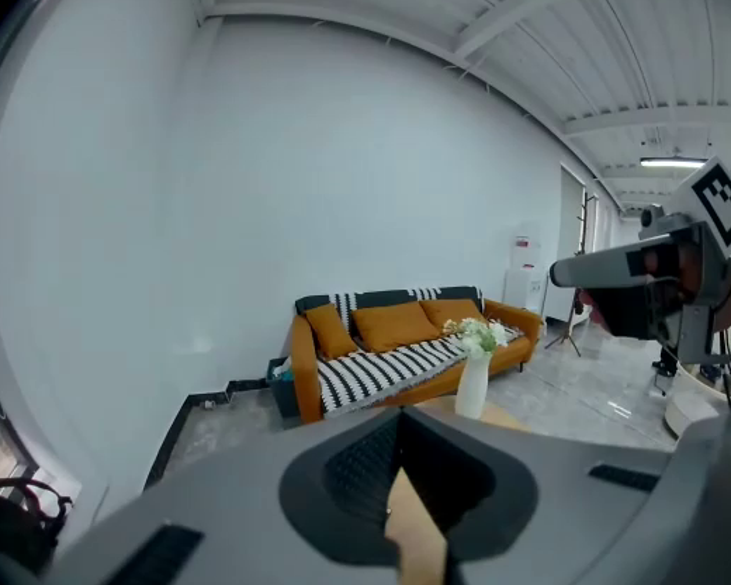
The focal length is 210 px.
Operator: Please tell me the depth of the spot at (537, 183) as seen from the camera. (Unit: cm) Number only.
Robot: 194.3
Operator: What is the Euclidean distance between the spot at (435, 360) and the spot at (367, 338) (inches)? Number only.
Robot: 16.2
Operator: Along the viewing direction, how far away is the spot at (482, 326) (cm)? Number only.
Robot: 53.2
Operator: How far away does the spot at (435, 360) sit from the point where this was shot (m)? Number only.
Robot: 1.085
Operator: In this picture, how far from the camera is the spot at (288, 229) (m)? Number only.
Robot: 1.294
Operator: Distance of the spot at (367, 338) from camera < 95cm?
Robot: No
